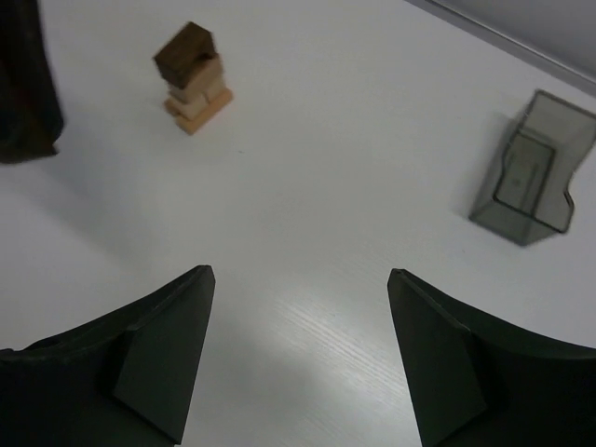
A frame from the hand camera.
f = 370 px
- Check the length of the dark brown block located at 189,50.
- 6.6 cm
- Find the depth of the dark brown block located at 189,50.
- 36.1 cm
